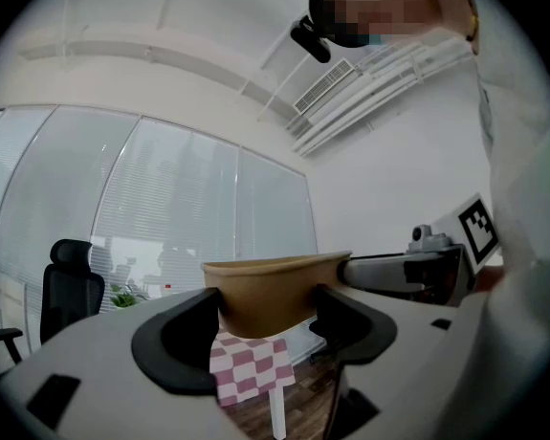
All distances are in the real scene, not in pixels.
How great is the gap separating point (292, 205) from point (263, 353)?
152.2 cm

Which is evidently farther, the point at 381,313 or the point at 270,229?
the point at 270,229

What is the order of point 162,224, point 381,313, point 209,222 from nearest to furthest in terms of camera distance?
point 381,313, point 162,224, point 209,222

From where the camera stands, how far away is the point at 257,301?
7.9 centimetres

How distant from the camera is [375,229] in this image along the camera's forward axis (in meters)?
1.497

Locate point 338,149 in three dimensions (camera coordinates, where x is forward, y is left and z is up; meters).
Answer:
(2.023, -0.983, 1.091)

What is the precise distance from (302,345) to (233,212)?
1.772 meters

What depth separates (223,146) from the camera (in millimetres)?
1376

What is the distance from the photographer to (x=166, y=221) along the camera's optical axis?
89.1cm

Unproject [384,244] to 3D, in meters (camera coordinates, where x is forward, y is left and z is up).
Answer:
(1.399, -1.225, -0.271)

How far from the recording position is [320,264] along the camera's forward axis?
0.318ft

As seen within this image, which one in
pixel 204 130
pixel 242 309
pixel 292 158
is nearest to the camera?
pixel 242 309

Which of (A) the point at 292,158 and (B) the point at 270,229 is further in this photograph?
(A) the point at 292,158

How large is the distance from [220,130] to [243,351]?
1.847m

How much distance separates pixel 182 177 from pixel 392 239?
2155mm

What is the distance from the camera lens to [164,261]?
0.810m

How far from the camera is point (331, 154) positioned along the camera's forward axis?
210.3cm

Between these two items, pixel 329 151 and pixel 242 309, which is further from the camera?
pixel 329 151

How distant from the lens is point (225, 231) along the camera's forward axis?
3.814ft

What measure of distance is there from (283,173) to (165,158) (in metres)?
1.354

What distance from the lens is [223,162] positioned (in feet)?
4.365

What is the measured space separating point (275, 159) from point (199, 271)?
1536 millimetres

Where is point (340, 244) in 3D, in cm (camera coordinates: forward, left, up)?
(177.3, -84.3, -31.5)
